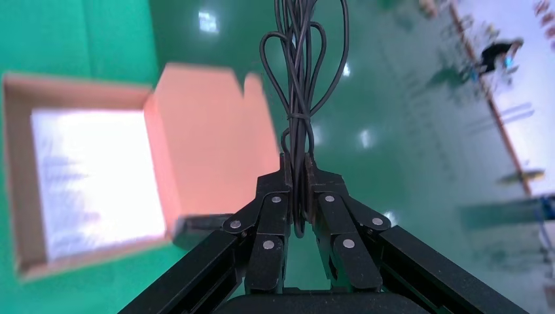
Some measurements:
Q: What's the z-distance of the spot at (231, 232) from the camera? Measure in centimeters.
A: about 9.5cm
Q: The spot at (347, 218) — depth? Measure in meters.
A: about 0.100m
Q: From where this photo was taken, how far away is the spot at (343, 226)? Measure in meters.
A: about 0.096m
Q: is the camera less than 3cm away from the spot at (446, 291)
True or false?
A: false
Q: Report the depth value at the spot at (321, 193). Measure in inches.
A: about 4.7in
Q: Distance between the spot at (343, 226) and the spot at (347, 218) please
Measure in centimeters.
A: about 0.5cm
